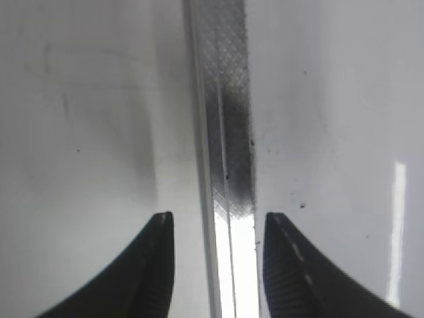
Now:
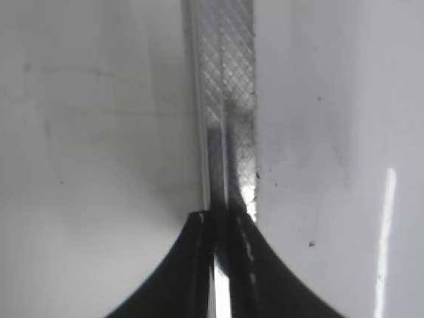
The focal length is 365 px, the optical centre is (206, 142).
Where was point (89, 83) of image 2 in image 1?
[101, 61]
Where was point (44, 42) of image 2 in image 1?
[61, 25]
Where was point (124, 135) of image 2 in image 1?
[132, 107]
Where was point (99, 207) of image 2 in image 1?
[112, 173]
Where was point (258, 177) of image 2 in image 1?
[253, 144]
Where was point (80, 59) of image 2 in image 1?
[93, 40]
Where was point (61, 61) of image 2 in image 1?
[76, 42]
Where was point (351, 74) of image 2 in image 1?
[333, 50]
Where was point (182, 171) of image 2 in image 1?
[184, 140]
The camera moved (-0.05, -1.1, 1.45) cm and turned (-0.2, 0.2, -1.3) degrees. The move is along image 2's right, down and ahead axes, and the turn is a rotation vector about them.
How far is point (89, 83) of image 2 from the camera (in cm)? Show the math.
Match in image 1: (101, 61)
Lens distortion: small
Corrected for the turn = (101, 61) rotated by (0.2, -0.2, 1.3) degrees = (101, 57)
Shift in y = 57 - 83 = -26 px
Pixels from centre = 57 - 142 = -85 px
Depth = (focal length · move down - pixels from centre · move ahead) / shift = (365 · (-1.1) - (-85) · 1.45) / (-26) = (-401.5 - (-123.25)) / (-26) = -278.25 / (-26) = 10.7 cm
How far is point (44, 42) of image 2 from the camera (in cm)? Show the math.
Match in image 1: (61, 25)
Lens distortion: small
Corrected for the turn = (61, 25) rotated by (0.2, -0.2, 1.3) degrees = (62, 20)
Shift in y = 20 - 42 = -22 px
Pixels from centre = 20 - 142 = -122 px
Depth = (focal length · move down - pixels from centre · move ahead) / shift = (365 · (-1.1) - (-122) · 1.45) / (-22) = (-401.5 - (-176.9)) / (-22) = -224.6 / (-22) = 10.2 cm
